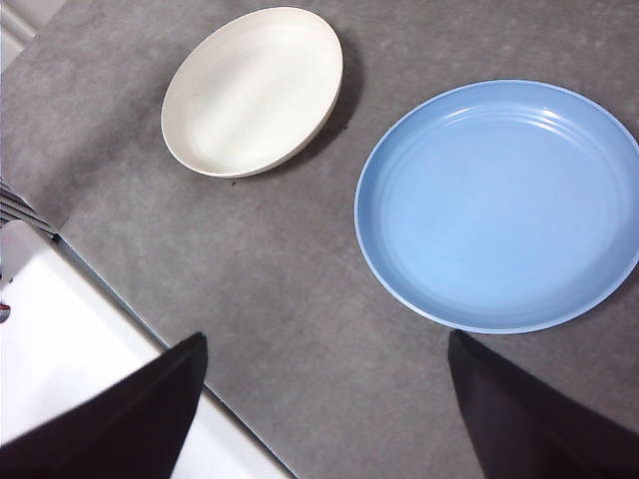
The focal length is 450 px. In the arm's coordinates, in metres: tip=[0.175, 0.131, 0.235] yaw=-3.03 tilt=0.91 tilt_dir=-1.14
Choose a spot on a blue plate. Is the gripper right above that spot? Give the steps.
Blue plate: pixel (497, 194)
Where the gripper would land: (444, 420)
Gap right in the picture ≈ 0.058 m
Gap up in the picture ≈ 0.159 m
Picture right, in the arm's axes = (cos(yaw), sin(yaw)) = (cos(-3.03), sin(-3.03)) = (-0.994, -0.111)
Picture up, in the arm's axes = (-sin(yaw), cos(yaw)) = (0.111, -0.994)
Move = gap right × picture right + gap up × picture up = 0.058 × (-0.994, -0.111) + 0.159 × (0.111, -0.994) = (-0.040, -0.164) m
New position = tip + move = (0.175, 0.131) + (-0.040, -0.164) = (0.135, -0.033) m
Length of the move = √((-0.040)² + (-0.164)²) = 0.169 m
Lined up (within 0.02 m)? 0.169 ≥ 0.02, so no
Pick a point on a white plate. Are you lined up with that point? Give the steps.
White plate: pixel (254, 92)
Where the gripper would land: (444, 420)
Gap right in the picture ≈ -0.157 m
Gap up in the picture ≈ 0.320 m
Picture right, in the arm's axes = (cos(yaw), sin(yaw)) = (cos(-3.03), sin(-3.03)) = (-0.994, -0.111)
Picture up, in the arm's axes = (-sin(yaw), cos(yaw)) = (0.111, -0.994)
Move = gap right × picture right + gap up × picture up = -0.157 × (-0.994, -0.111) + 0.320 × (0.111, -0.994) = (0.192, -0.301) m
New position = tip + move = (0.175, 0.131) + (0.192, -0.301) = (0.367, -0.170) m
Length of the move = √(0.192² + (-0.301)²) = 0.357 m
Lined up (within 0.02 m)? 0.357 ≥ 0.02, so no
